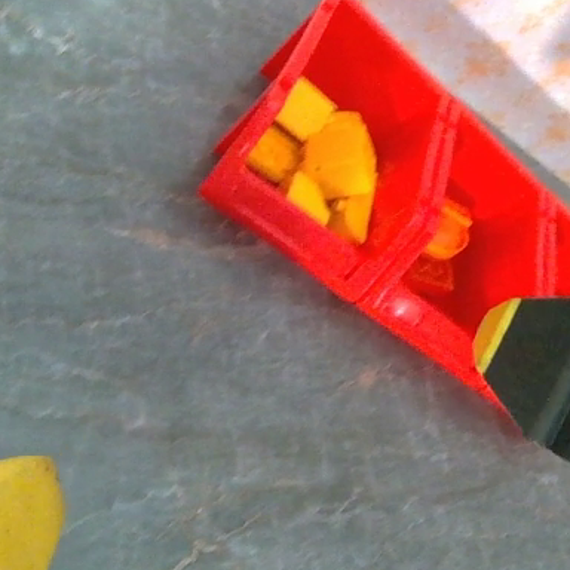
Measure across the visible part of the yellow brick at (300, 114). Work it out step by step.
Real span ≈ 3.4 cm
Edges: (288, 130), (320, 90)
Span in the image = sqrt((320 - 288)^2 + (130 - 90)^2) = 51 px
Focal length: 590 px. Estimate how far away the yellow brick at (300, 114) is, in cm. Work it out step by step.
Distance = focal length * real span / span in the image = 590 * 3.4 / 51 = 39.3 cm
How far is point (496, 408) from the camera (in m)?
0.469
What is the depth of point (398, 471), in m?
0.380
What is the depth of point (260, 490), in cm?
31.4
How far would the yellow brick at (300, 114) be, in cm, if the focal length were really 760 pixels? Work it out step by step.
Distance = focal length * real span / span in the image = 760 * 3.4 / 51 = 50.7 cm
